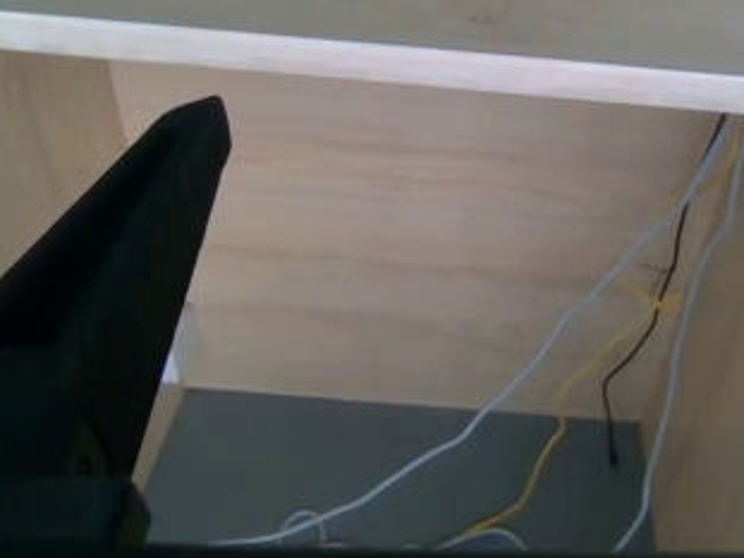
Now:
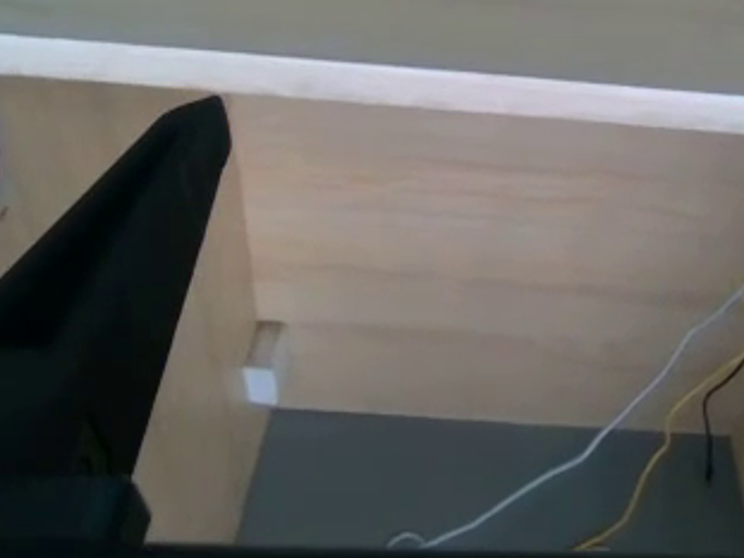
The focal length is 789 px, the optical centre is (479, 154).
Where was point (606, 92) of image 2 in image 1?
[211, 36]
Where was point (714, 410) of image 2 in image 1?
[614, 395]
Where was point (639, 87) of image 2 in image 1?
[244, 32]
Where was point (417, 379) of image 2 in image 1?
[323, 361]
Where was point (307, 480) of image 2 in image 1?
[212, 458]
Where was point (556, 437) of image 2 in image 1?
[461, 420]
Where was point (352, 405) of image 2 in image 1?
[264, 386]
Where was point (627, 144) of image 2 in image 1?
[499, 125]
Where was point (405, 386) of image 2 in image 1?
[313, 368]
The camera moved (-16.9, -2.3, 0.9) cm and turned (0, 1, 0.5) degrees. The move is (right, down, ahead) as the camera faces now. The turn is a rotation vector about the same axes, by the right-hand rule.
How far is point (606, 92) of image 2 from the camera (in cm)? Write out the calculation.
Same point in image 1: (211, 36)
Lens distortion: small
Corrected for the turn = (211, 36) rotated by (0, -1, -0.5) degrees = (195, 38)
Shift in x = 195 − 606 = -411 px
Pixels from centre = 195 − 479 = -284 px
Depth = (focal length × move right − pixels from centre × move ahead) / shift = (789 × (-16.9) − (-284) × 0.9) / (-411) = (-13334.1 − (-255.6)) / (-411) = -13078.5 / (-411) = 31.8 cm
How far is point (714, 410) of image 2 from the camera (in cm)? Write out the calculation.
Same point in image 1: (614, 395)
Lens distortion: small
Corrected for the turn = (614, 395) rotated by (0, -1, -0.5) degrees = (602, 393)
Shift in x = 602 − 714 = -112 px
Pixels from centre = 602 − 479 = 123 px
Depth = (focal length × move right − pixels from centre × move ahead) / shift = (789 × (-16.9) − 123 × 0.9) / (-112) = (-13334.1 − 110.7) / (-112) = -13444.8 / (-112) = 120.0 cm
